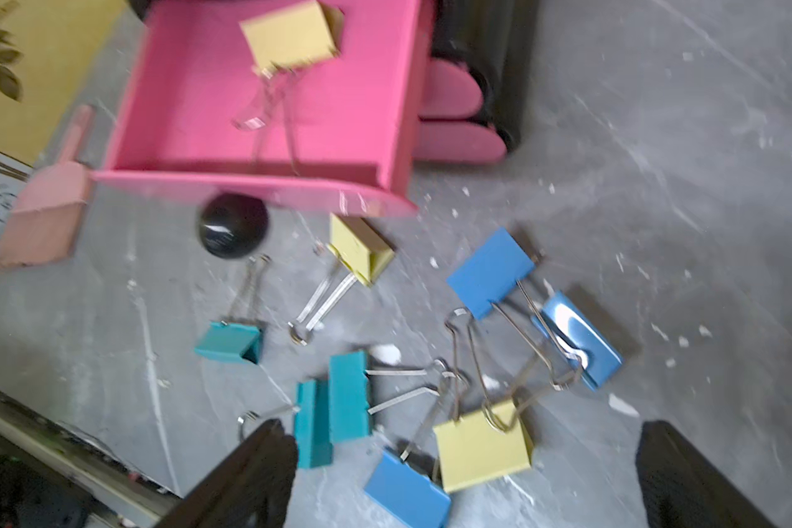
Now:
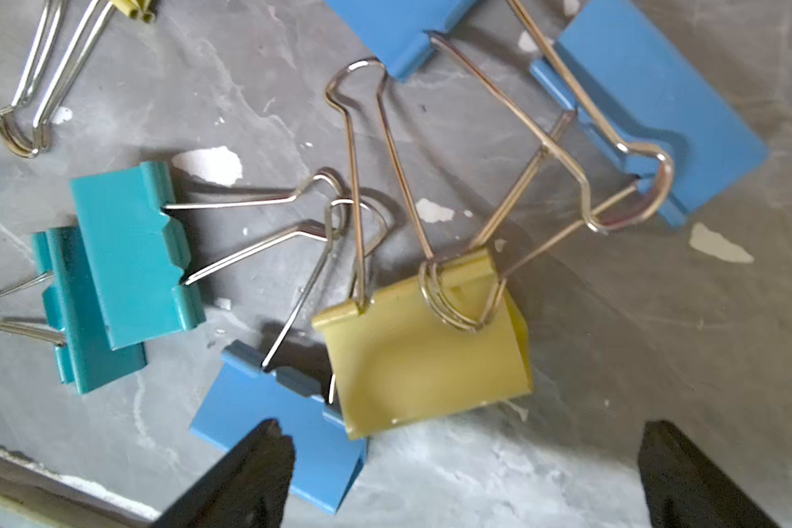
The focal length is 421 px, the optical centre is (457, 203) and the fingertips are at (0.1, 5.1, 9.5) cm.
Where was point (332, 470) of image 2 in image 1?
[432, 518]
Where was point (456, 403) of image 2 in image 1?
[495, 471]
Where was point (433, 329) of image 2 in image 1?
[487, 432]
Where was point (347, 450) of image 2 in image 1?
[441, 505]
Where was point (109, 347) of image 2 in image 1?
[329, 441]
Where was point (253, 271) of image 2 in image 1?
[397, 410]
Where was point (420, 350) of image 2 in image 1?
[480, 443]
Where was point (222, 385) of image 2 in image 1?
[380, 468]
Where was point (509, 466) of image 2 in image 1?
out of view
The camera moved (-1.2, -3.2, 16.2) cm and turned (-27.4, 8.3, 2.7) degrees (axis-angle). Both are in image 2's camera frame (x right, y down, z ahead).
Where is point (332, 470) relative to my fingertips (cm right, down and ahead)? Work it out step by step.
Match in image 1: (432, 518)
Lens distortion: small, but non-square pixels can throw off triangulation
Depth: about 12.3 cm
Right of the camera: about -3.7 cm
Down from the camera: about 7.3 cm
Offset = (right, down, depth) - fingertips = (-3.7, 7.3, 12.3) - (0.1, 5.1, 9.5) = (-3.8, 2.2, 2.8) cm
Between the fingers? no
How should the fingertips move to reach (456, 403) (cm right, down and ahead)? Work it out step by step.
Match in image 1: (495, 471)
Lens distortion: small, but non-square pixels can throw off triangulation
Depth: about 10.6 cm
Right of the camera: about 0.0 cm
Down from the camera: about 4.7 cm
Offset = (right, down, depth) - fingertips = (0.0, 4.7, 10.6) - (0.1, 5.1, 9.5) = (-0.1, -0.4, 1.1) cm
Between the fingers? maybe
